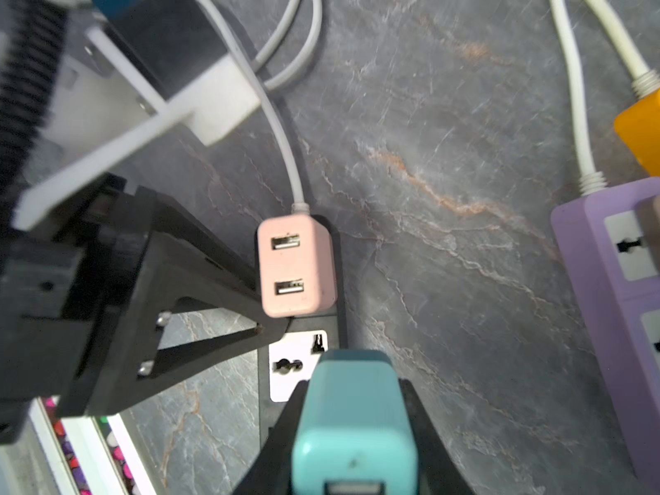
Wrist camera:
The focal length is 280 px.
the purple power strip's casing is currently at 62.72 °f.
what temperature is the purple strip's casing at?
the purple strip's casing is at 62.72 °f.
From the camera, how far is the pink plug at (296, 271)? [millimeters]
It's roughly 119 mm from the lens.
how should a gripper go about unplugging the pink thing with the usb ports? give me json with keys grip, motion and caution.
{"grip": "hold the pink body by its sides", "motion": "pull straight away from the strip while keeping the strip steady", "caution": "don't tug on the cable or poke into the ports"}
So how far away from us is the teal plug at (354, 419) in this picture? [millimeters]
Close to 61 mm.
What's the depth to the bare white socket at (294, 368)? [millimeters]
160 mm.
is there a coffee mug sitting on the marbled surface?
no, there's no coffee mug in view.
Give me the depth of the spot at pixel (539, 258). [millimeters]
The depth is 172 mm.
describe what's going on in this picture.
a black gripper is reaching over a grey marbled surface with a couple of power strips on it. a pink block with two usb ports and a teal block are near the gripper, and a purple strip sits off to the right. there are pale cables around the top and some colourful bits in the bottom left corner.
